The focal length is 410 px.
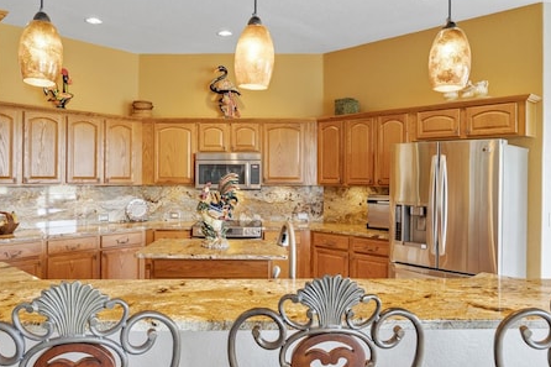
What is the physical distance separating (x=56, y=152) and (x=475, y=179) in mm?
4006

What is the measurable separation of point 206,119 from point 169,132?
488 mm

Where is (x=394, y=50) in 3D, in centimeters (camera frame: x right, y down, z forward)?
(134, -151, 473)

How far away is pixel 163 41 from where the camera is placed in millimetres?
4749

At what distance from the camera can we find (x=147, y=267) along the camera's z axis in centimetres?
281

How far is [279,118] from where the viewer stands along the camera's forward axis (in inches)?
206

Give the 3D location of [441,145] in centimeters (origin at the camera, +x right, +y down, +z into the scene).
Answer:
(140, -33, 358)

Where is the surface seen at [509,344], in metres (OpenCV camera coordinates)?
(0.85, 0.58, 1.57)

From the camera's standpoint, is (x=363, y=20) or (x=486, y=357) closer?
(x=486, y=357)

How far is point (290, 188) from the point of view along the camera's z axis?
212 inches

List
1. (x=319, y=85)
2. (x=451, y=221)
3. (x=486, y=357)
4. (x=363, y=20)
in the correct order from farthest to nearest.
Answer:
1. (x=319, y=85)
2. (x=363, y=20)
3. (x=451, y=221)
4. (x=486, y=357)

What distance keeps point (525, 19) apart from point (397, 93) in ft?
4.40

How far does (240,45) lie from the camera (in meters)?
1.73

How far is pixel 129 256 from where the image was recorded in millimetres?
4483

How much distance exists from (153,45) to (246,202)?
2.26m

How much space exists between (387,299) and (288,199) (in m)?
3.95

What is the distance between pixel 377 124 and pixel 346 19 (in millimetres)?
1151

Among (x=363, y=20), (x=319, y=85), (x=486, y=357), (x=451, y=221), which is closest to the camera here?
(x=486, y=357)

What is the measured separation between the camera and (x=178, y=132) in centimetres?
502

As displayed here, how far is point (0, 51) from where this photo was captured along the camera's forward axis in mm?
3954

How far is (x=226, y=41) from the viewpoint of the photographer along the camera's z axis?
4783mm

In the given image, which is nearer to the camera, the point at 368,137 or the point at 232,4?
the point at 232,4

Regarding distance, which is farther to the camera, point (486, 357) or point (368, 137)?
point (368, 137)
